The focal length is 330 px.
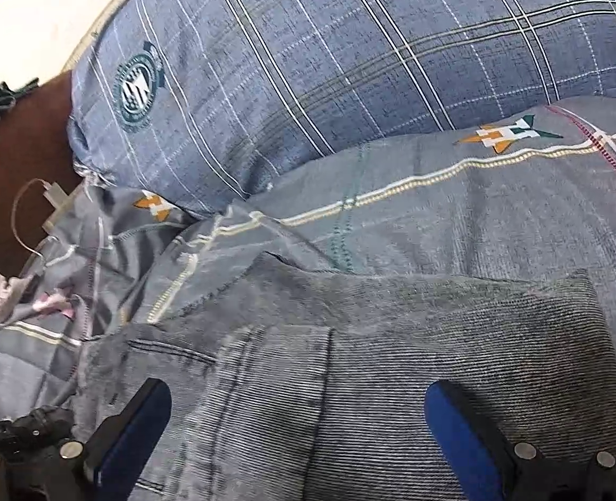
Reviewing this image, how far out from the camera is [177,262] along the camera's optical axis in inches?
14.72

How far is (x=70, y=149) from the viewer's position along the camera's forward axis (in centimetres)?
55.4

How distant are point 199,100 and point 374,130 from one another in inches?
9.78

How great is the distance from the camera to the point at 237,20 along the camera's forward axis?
0.354m

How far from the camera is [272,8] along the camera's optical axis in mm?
334

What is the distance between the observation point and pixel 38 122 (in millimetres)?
489

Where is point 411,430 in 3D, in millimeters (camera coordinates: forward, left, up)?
(104, -39, -66)

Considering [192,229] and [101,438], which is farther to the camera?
[192,229]

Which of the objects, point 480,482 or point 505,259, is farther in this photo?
point 505,259

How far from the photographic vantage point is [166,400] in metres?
0.098

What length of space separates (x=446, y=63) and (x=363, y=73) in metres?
0.099

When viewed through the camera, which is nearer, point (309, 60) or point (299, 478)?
point (299, 478)

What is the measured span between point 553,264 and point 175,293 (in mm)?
322

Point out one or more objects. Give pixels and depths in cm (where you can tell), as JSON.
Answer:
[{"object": "blue plaid pillow", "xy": [368, 46], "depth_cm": 32.3}, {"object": "charger cable", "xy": [13, 217]}, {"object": "grey denim pants", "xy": [342, 392]}, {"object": "grey patterned bedcover", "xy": [501, 210], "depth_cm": 18.2}]

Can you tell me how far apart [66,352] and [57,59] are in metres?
0.852

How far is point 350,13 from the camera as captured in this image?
12.20 inches

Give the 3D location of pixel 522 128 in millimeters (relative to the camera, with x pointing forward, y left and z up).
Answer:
(244, -200, 120)

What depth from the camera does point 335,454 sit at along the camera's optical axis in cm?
11.1
